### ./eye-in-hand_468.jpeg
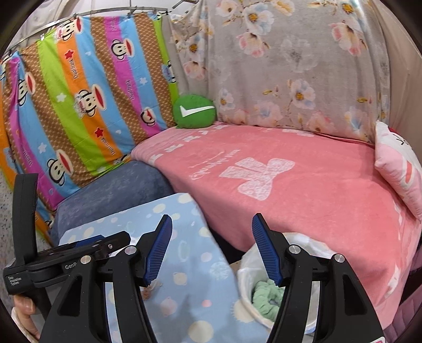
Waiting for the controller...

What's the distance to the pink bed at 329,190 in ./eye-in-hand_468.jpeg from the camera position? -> 0.432 m
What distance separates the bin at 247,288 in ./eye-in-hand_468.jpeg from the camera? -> 0.288 m
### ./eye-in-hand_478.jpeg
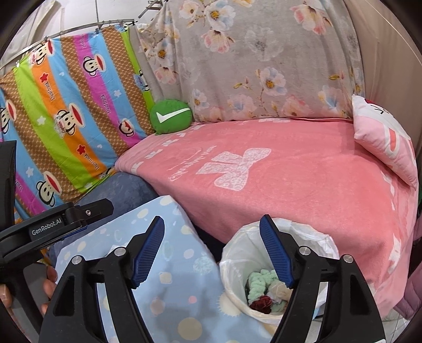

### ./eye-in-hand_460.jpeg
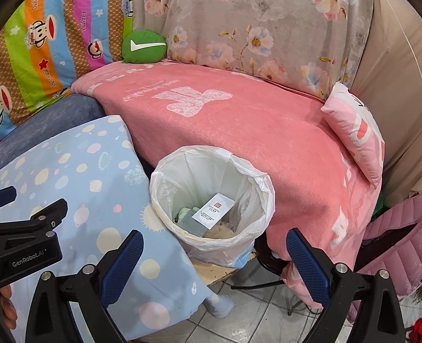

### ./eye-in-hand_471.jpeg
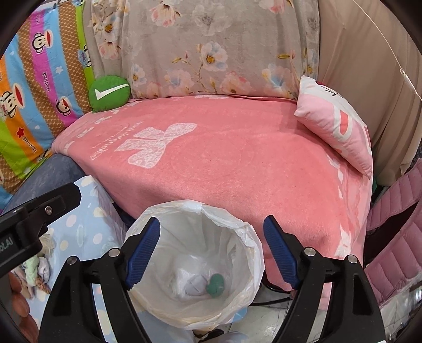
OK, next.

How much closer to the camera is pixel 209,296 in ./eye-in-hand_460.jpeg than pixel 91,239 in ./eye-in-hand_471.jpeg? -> 0.055 m
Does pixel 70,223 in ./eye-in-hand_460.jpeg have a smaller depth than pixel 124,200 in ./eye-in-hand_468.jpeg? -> yes
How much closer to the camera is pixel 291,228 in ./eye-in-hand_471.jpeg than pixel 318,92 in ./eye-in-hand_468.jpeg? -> 0.369 m
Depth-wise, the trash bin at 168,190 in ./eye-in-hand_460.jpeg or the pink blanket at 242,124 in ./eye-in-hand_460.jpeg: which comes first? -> the trash bin
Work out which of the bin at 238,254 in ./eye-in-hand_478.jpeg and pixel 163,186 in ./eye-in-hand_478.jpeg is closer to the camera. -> the bin at 238,254 in ./eye-in-hand_478.jpeg
